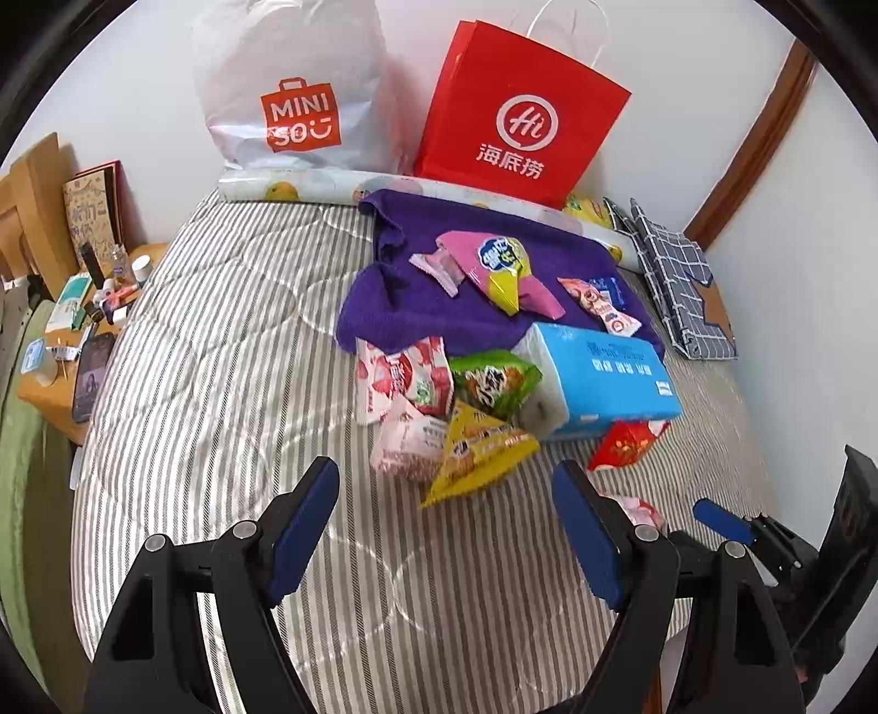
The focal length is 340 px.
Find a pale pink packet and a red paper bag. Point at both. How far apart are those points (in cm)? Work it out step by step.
Pale pink packet: pixel (410, 442), depth ≈ 21.2 cm
Red paper bag: pixel (519, 117), depth ≈ 33.7 cm
Gap across the image ≈ 39.1 cm
Depth gap = 33.7 - 21.2 = 12.5 cm
Distance = sqrt(gap across the image^2 + depth gap^2) = sqrt(39.1^2 + 12.5^2) = 41.0 cm
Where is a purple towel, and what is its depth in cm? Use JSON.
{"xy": [398, 318], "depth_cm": 24.6}
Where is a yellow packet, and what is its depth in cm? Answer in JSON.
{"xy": [483, 447], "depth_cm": 18.0}
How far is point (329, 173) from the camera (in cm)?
32.9
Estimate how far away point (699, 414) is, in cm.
36.9
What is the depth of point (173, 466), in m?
0.165
